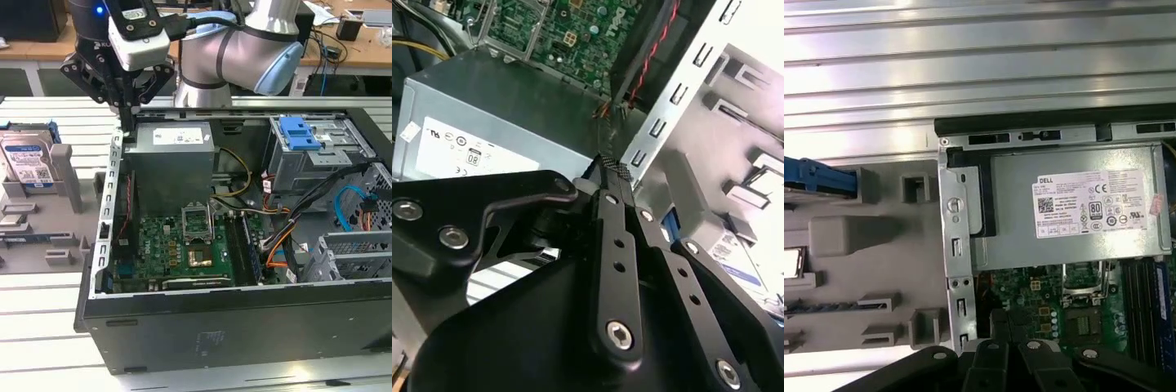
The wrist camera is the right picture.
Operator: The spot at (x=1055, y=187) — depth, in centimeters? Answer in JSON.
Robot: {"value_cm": 22.0}
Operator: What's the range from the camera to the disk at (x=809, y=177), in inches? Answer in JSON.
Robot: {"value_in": 9.6}
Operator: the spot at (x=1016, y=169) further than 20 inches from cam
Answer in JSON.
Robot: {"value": false}
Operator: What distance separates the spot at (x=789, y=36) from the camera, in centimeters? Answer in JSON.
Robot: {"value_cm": 39.1}
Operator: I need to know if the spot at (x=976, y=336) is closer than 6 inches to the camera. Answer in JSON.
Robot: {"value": false}
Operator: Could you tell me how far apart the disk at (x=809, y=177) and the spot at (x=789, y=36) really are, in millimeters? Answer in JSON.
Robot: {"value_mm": 250}
